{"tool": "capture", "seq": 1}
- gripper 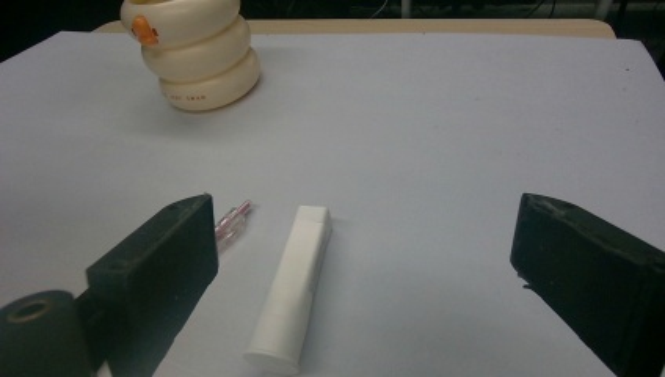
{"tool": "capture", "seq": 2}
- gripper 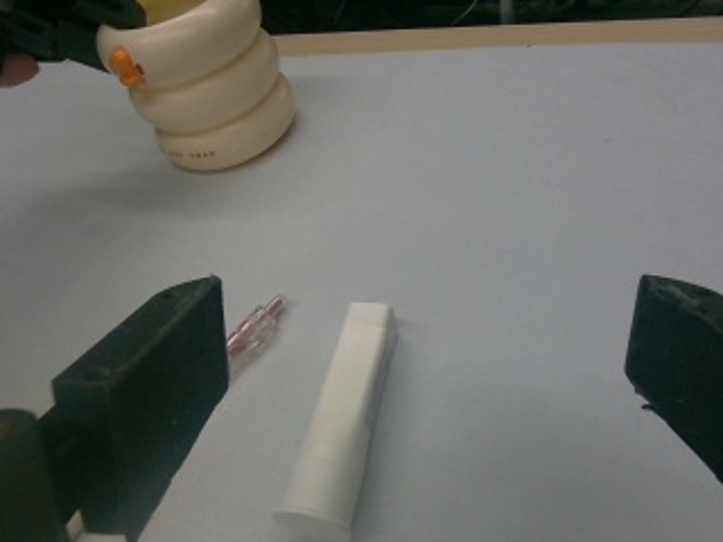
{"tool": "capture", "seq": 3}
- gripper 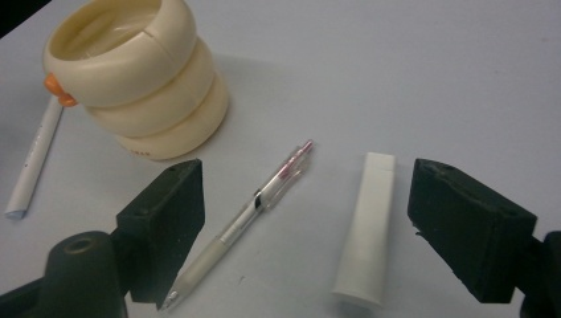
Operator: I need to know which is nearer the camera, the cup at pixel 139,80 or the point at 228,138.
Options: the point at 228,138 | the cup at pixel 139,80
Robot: the cup at pixel 139,80
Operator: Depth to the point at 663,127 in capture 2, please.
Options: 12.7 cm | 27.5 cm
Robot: 27.5 cm
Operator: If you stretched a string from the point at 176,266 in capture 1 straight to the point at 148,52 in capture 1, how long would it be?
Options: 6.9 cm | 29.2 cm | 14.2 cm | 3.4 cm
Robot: 29.2 cm
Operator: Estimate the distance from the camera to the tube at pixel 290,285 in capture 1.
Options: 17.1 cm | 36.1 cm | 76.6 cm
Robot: 17.1 cm
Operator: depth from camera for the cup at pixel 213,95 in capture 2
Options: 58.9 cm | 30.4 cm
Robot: 30.4 cm
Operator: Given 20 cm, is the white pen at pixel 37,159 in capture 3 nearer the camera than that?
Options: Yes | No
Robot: No
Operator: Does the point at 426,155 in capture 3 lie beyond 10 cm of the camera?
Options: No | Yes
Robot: Yes
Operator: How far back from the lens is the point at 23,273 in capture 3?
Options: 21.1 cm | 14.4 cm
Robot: 21.1 cm
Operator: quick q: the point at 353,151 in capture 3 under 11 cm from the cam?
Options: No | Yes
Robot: No
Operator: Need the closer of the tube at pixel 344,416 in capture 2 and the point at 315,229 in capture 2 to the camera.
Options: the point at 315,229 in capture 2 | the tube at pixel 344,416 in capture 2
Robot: the tube at pixel 344,416 in capture 2
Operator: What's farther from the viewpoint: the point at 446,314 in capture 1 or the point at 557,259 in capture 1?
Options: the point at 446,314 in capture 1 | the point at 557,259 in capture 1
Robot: the point at 446,314 in capture 1
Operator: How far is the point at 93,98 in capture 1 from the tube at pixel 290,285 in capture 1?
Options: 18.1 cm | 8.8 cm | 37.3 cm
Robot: 37.3 cm
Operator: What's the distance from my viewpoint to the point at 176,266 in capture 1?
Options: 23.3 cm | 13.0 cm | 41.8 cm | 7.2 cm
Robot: 7.2 cm
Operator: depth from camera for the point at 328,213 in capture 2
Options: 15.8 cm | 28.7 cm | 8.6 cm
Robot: 28.7 cm
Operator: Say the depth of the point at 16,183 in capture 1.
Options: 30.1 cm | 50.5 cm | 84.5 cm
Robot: 30.1 cm
